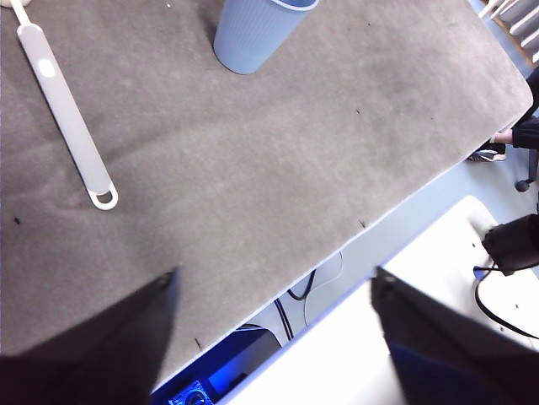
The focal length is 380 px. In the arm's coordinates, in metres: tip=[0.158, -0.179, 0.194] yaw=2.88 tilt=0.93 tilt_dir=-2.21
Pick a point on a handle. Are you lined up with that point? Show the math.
Handle: at (61, 100)
Going straight down, the gripper lands at: (163, 347)
Gap right in the picture ≈ -0.107 m
Gap up in the picture ≈ 0.175 m
Picture right, in the arm's axes = (cos(yaw), sin(yaw)) = (cos(2.88), sin(2.88)) = (-0.966, 0.259)
Picture up, in the arm's axes = (-sin(yaw), cos(yaw)) = (-0.259, -0.966)
Move = gap right · picture right + gap up · picture up = -0.107 · (-0.966, 0.259) + 0.175 · (-0.259, -0.966) = (0.058, -0.197) m
Goal = tip + move = (0.158, -0.179) + (0.058, -0.197) = (0.216, -0.376) m
Distance to move = √(0.058² + (-0.197)²) = 0.205 m
Lined up (within 0.02 m)? 0.205 ≥ 0.02, so no
